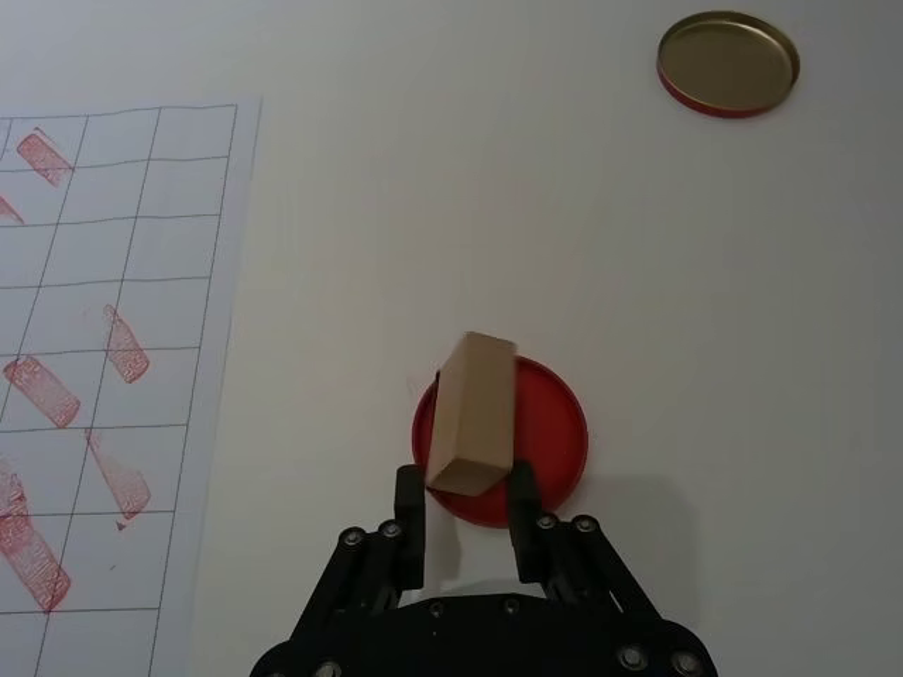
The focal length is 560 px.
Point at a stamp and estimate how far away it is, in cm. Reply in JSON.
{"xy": [470, 413], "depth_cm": 16.6}
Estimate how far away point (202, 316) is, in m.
0.234
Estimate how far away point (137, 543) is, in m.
0.206
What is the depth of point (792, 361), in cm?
21.1
